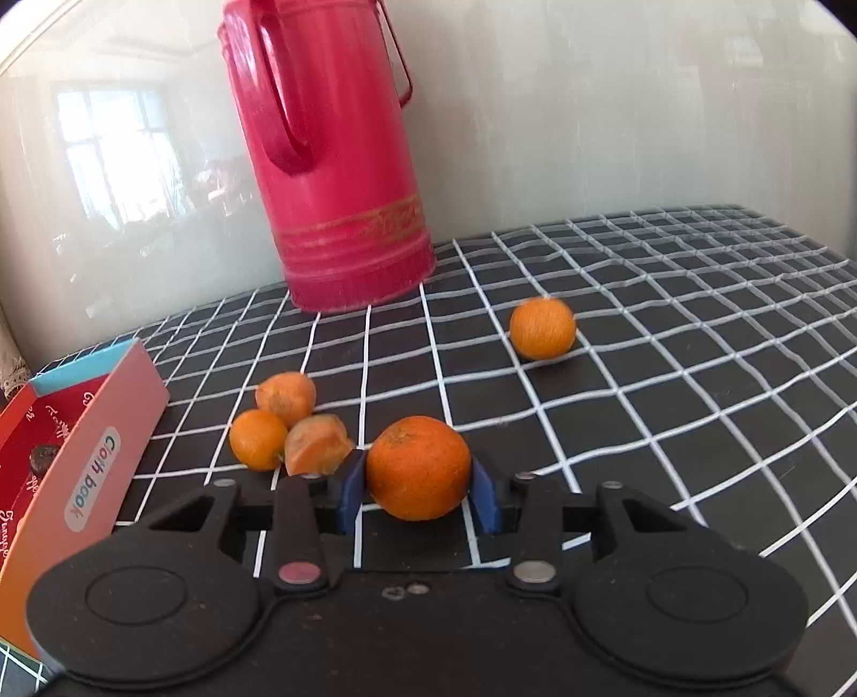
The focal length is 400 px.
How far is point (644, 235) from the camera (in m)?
0.36
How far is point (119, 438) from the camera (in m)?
0.20
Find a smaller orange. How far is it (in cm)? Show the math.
Position in the image: (542, 327)
Edges: (541, 298), (544, 359)
Span in pixels = sqrt((544 - 541)^2 + (359 - 298)^2) = 61 px
True span: about 3.4 cm
Distance = focal length * true span / span in pixels = 400 * 3.4 / 61 = 22.3 cm
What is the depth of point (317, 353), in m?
0.28
